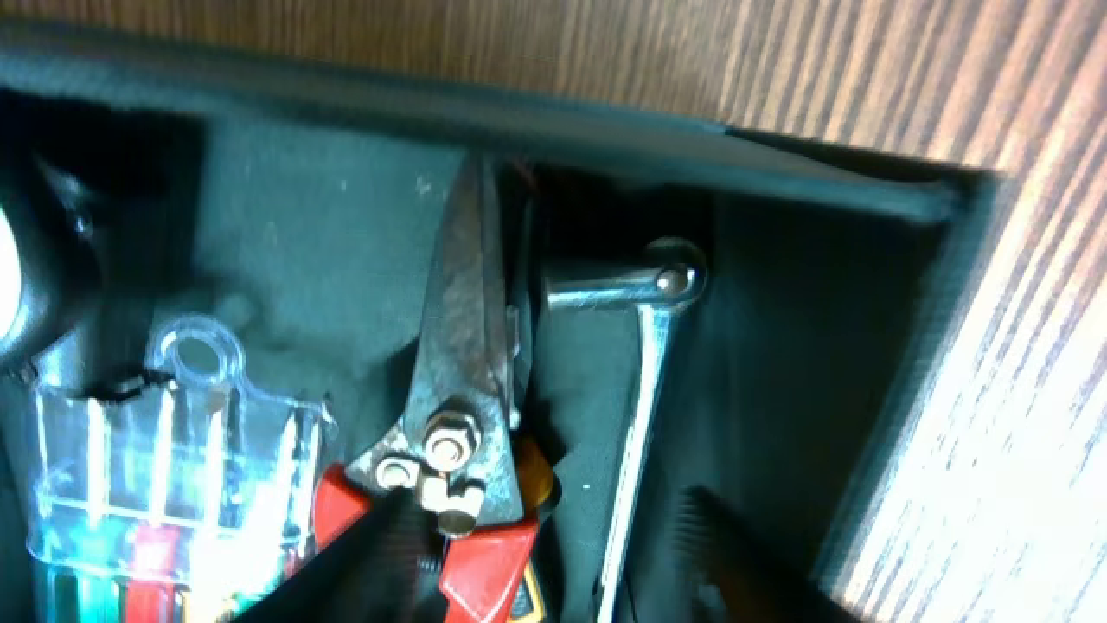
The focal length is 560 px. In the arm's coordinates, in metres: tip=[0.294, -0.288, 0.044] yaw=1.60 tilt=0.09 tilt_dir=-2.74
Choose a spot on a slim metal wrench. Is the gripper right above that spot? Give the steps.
Slim metal wrench: pixel (644, 416)
Going straight down, the gripper lands at: (556, 377)
Offset right in the image ≈ 0.022 m
Offset up in the image ≈ -0.010 m
Image right, in the arm's axes = (cos(yaw), sin(yaw)) = (cos(1.60), sin(1.60)) = (-0.029, 1.000)
Image up, in the arm's axes = (-sin(yaw), cos(yaw)) = (-1.000, -0.029)
Move = offset right × image right + offset up × image up = 0.022 × (-0.029, 1.000) + (-0.010) × (-1.000, -0.029) = (0.009, 0.022) m
Goal = tip + move = (0.294, -0.288) + (0.009, 0.022) = (0.303, -0.266) m
Length of the move = √(0.009² + 0.022²) = 0.024 m
Lined up (within 0.02 m)? 0.024 ≥ 0.02, so no
